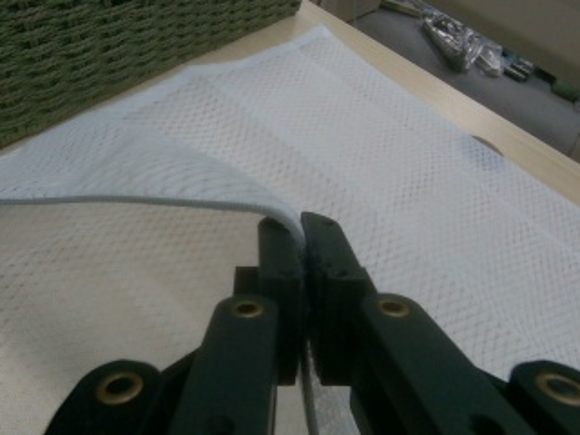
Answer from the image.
Input: I need the depth offset of pixel (392, 84) relative to pixel (502, 258), please. Answer in inches. Round it. Just the number.
Output: 4
Input: Please compute the straight-line distance between pixel (475, 26) and pixel (502, 258). Answer in inches. Round it. Just the number.
Output: 52
Input: Camera distance of pixel (475, 26), in inches? Round it. Just the number.
Output: 54
Input: How far away does pixel (323, 265) sit from the point where this was shot, in inches? Round it. Just the number.
Output: 3
Input: Report the depth value at pixel (488, 278). Answer in inches. Round it. Just the number.
Output: 11
Input: Depth estimate for pixel (285, 28), please. Answer in inches. Round it. Just the number.
Output: 16
Input: Estimate depth: pixel (256, 53). Answer in inches. Round it. Just the number.
Output: 15
Input: If you measured straight from pixel (256, 53) to pixel (488, 278) with a ruler, what would you get, in inches? Round it. Just the number.
Output: 11
